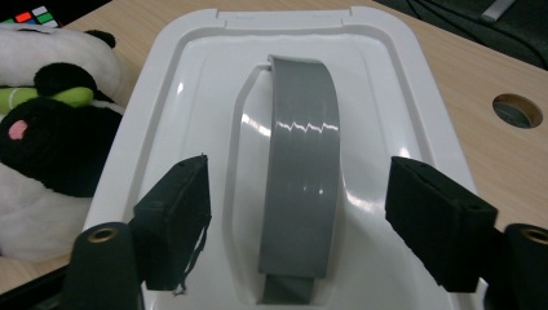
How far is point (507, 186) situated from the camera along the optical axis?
10.41 inches

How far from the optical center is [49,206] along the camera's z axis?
0.19 meters

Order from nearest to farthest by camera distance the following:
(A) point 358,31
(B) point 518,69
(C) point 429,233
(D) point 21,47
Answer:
(C) point 429,233 < (A) point 358,31 < (D) point 21,47 < (B) point 518,69

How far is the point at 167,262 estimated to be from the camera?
2.66 inches

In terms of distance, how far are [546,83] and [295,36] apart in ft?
1.09

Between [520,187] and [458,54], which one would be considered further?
[458,54]

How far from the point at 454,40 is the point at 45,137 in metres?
0.45

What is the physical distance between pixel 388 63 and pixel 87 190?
0.22 metres

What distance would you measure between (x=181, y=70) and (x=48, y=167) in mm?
97

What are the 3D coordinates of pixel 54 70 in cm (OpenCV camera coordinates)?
(-15.4, -6.0, 19.7)

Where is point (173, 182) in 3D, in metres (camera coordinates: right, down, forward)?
(-0.028, 0.008, 0.078)

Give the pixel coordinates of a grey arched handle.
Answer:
(301, 175)

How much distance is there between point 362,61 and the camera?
0.611 feet

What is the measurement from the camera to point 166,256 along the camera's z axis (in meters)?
0.07

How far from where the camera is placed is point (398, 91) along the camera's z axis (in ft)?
0.57

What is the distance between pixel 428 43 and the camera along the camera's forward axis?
1.216 ft

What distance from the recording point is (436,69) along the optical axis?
1.133 ft

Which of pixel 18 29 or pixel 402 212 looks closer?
pixel 402 212
